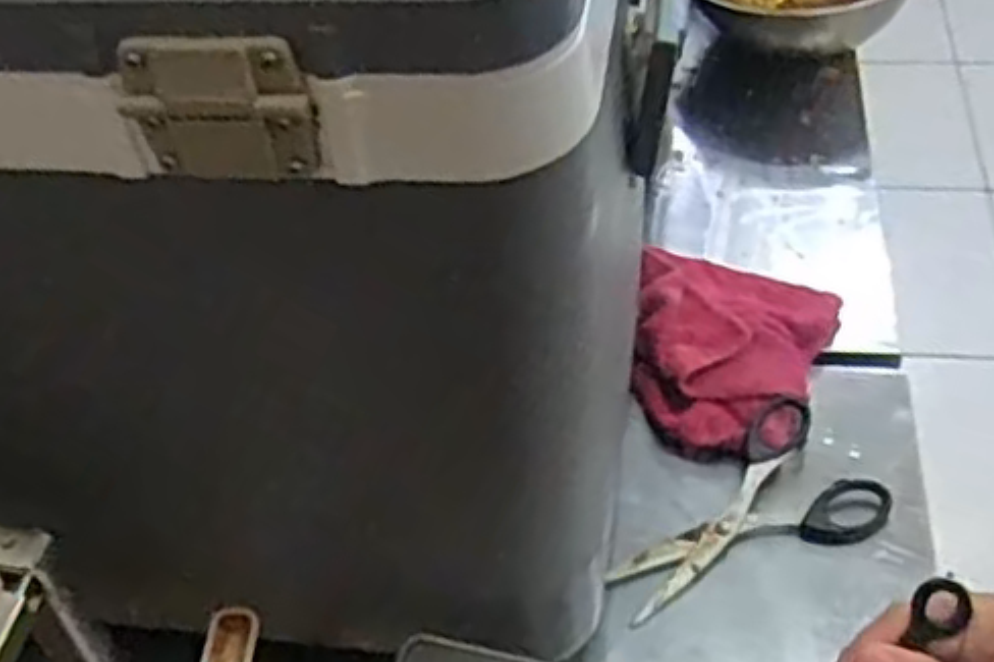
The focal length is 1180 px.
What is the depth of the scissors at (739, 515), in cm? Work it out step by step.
Edges: (608, 587), (796, 402)
True size across the view ≈ 13.8 cm
Apparent size = √((796 - 608)² + (587 - 402)²) = 264 px
Distance from the camera = focal length · true size / apparent size = 1180 · 13.8 / 264 = 61.7 cm
